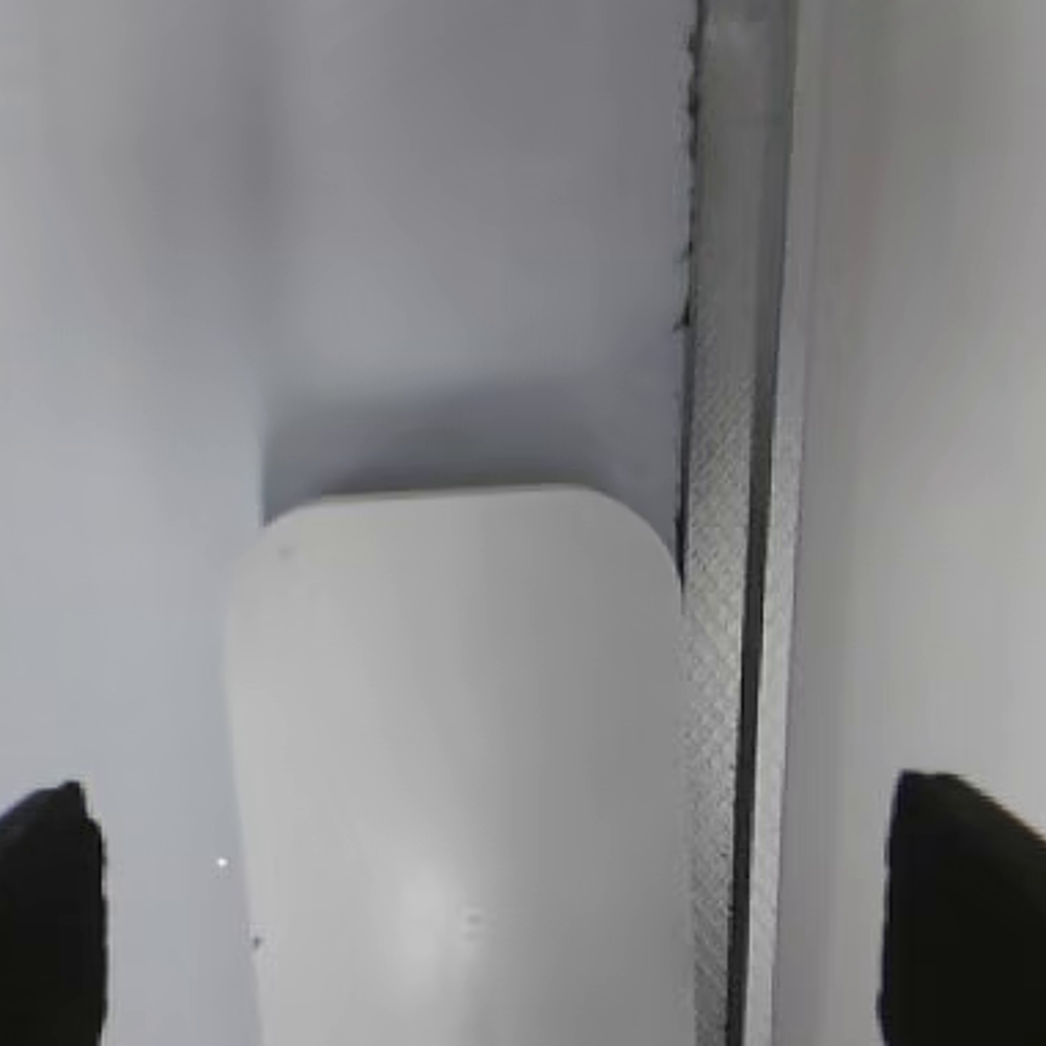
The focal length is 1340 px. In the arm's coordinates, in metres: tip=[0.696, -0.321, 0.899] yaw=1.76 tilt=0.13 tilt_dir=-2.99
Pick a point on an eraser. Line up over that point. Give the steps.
Eraser: at (457, 915)
Going straight down, the gripper lands at: (476, 590)
Error right in the image ≈ -0.003 m
Error up in the image ≈ -0.049 m
Image right, in the arm's axes = (cos(yaw), sin(yaw)) = (cos(1.76), sin(1.76)) = (-0.188, 0.982)
Image up, in the arm's axes = (-sin(yaw), cos(yaw)) = (-0.982, -0.188)
Move = error right * image right + error up * image up = -0.003 * (-0.188, 0.982) + (-0.049) * (-0.982, -0.188) = (0.049, 0.006) m
Target = tip + move = (0.696, -0.321) + (0.049, 0.006) = (0.745, -0.315) m
Distance to move = sqrt(0.049^2 + 0.006^2) = 0.049 m
Lined up already (within 0.02 m)? 0.049 >= 0.02, so no
